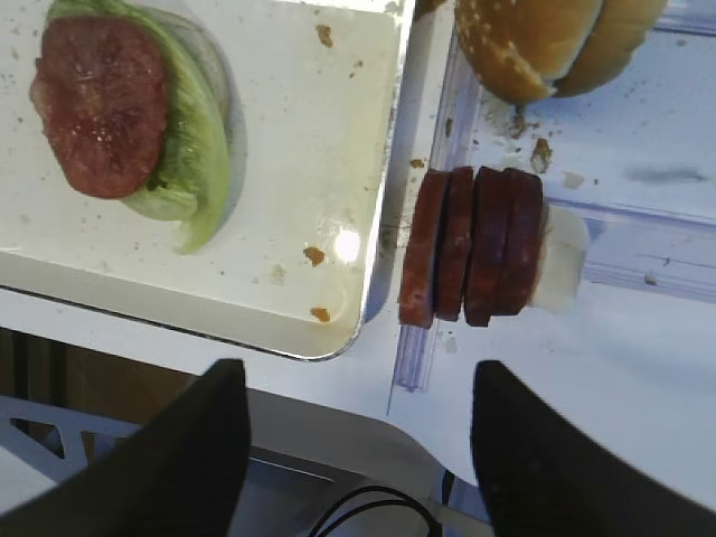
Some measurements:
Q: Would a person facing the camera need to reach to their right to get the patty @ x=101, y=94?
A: yes
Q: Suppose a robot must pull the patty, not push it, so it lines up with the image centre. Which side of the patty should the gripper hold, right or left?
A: right
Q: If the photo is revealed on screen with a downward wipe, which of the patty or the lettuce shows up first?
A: the patty
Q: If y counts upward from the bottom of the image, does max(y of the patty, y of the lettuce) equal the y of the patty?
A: yes
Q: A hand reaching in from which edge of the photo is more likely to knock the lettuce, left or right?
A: left
